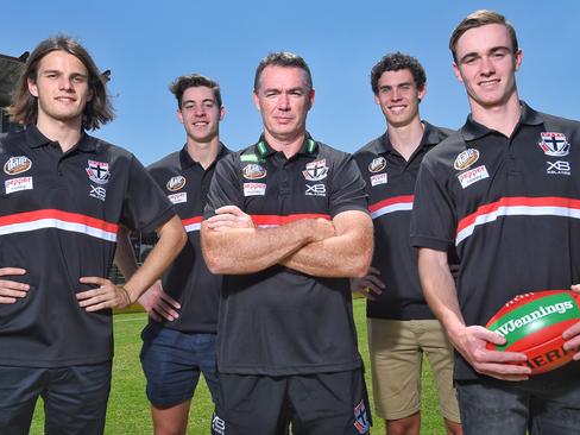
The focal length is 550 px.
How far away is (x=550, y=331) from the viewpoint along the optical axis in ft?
7.47

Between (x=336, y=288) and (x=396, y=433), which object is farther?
(x=396, y=433)

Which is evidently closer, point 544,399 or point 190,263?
point 544,399

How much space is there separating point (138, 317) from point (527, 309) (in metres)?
16.0

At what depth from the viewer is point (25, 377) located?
262 centimetres

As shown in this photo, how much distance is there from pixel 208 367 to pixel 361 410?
1407 millimetres

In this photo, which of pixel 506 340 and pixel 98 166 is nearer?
pixel 506 340

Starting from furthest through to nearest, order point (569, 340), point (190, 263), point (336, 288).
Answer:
point (190, 263) → point (336, 288) → point (569, 340)

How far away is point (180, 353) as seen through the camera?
3.85 metres

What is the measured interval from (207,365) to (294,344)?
1.34m

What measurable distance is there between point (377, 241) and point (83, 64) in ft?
7.39

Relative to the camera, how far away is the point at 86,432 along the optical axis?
277 centimetres

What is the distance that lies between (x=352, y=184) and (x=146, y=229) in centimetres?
124

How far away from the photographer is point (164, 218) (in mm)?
3273

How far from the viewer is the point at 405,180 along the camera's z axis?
13.2 ft

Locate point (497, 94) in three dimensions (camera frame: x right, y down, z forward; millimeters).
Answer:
(970, -577, 2649)

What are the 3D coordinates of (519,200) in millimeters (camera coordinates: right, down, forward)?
(1025, -77, 2528)

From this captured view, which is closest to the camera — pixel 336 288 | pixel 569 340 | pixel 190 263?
pixel 569 340

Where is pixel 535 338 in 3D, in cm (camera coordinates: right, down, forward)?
(99, 49, 228)

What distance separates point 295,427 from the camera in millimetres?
2747

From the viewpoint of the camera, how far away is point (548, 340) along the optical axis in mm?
2280

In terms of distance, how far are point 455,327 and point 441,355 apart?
159 centimetres

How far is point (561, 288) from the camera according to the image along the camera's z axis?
2.46 meters
